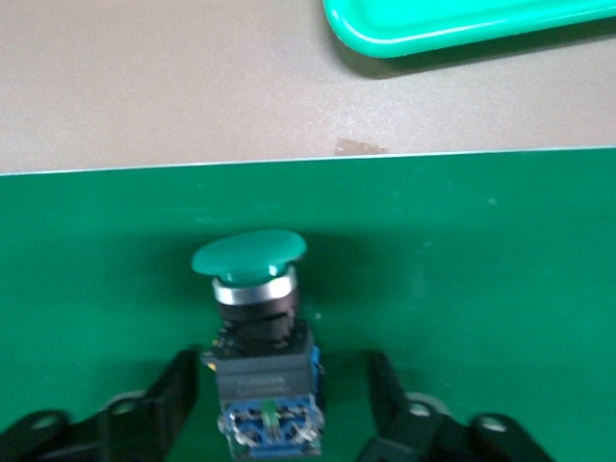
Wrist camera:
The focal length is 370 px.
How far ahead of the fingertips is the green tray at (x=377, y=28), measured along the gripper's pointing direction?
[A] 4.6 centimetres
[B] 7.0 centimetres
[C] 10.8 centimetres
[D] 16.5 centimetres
A
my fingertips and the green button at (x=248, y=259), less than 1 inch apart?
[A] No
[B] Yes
A
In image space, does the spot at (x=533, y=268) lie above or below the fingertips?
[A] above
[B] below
A
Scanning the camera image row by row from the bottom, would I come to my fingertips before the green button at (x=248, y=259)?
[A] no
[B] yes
B
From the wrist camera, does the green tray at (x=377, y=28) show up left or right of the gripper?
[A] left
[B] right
B
